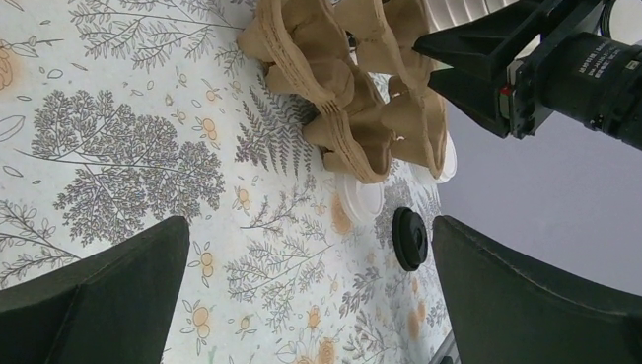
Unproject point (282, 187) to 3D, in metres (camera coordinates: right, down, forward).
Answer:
(-0.034, 0.005, 0.374)

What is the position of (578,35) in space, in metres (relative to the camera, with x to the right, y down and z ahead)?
(0.174, -0.099, 0.282)

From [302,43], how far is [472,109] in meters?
0.166

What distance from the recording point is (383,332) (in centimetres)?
49.6

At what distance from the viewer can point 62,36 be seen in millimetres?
225

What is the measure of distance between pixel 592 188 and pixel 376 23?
632 millimetres

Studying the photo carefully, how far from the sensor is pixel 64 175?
21.6 centimetres

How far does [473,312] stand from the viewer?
0.113 metres

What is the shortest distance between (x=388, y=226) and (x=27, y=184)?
0.428m

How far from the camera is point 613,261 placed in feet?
2.378

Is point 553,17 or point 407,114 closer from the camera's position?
point 553,17

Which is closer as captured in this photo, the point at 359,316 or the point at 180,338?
the point at 180,338

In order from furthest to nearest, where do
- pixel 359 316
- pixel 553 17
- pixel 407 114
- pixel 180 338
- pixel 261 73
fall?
pixel 359 316
pixel 261 73
pixel 407 114
pixel 553 17
pixel 180 338

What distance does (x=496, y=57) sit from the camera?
0.282 metres

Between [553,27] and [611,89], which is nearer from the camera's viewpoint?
[611,89]

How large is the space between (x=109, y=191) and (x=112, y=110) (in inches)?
1.89

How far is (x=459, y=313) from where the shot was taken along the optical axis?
12.4 centimetres

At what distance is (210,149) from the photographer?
0.307m

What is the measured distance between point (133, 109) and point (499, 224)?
0.723 m

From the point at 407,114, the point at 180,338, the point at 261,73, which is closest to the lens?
the point at 180,338

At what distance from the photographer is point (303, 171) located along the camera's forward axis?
1.336ft

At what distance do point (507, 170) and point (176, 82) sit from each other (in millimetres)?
673

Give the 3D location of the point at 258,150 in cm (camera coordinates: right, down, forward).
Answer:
(-5.2, -2.7, 35.5)
